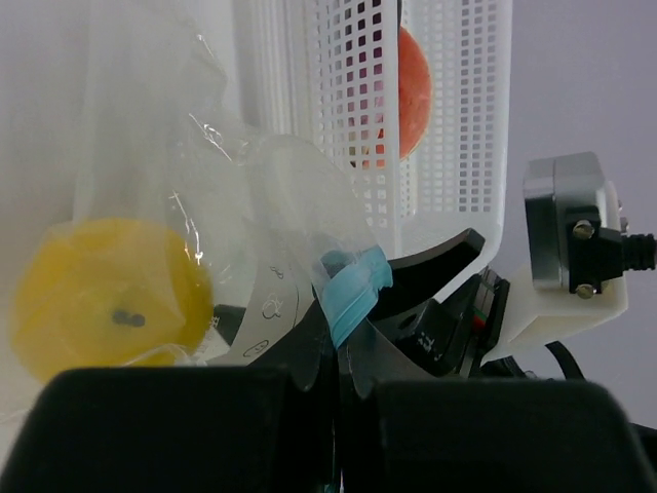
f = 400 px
Question: Report the depth value at pixel (376, 180).
Answer: 0.278 m.

Question: Which is closer: pixel (148, 328), pixel (302, 64)?
Answer: Pixel (148, 328).

Question: camera to pixel (45, 356) distance pls
Answer: 0.176 m.

Question: From this vantage point, how far off is pixel (393, 290)?
Answer: 0.204 m.

Question: which one closer to camera, pixel (616, 23) or pixel (627, 444)?
Answer: Pixel (627, 444).

